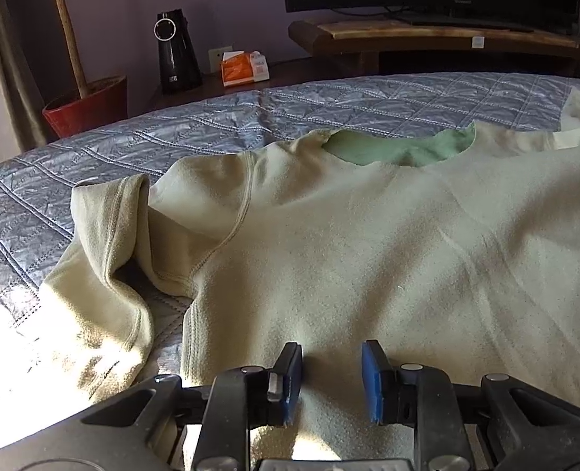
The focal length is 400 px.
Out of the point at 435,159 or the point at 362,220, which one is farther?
the point at 435,159

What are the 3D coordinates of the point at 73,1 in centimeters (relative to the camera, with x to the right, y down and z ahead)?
(-77.0, -81.1, 103.1)

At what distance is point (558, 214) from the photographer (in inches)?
8.49

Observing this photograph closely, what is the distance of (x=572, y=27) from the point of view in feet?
3.390

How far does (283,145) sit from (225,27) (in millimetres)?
1108

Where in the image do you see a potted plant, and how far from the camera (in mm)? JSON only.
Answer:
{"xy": [86, 105], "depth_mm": 862}

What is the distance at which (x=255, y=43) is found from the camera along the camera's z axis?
1.248m

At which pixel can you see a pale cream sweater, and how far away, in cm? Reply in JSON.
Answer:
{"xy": [387, 245], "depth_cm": 21.6}

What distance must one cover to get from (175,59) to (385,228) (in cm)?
103.2

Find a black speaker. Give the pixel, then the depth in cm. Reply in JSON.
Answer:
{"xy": [176, 52], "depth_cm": 102.4}

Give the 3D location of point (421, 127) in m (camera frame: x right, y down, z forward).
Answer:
(0.128, -0.109, 0.366)

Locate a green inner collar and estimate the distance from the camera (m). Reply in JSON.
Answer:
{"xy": [403, 147], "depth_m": 0.326}

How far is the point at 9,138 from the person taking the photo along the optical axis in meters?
0.907

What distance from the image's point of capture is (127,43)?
116.8 cm

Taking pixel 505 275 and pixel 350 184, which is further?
pixel 350 184

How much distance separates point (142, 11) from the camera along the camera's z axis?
111.8cm

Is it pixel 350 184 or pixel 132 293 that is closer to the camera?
pixel 132 293

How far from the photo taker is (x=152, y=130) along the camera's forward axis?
1.403ft

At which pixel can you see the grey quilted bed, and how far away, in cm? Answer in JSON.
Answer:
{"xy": [18, 218], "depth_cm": 33.2}

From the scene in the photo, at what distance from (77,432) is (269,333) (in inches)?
4.77

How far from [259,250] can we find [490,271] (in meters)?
0.129

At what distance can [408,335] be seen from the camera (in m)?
0.171
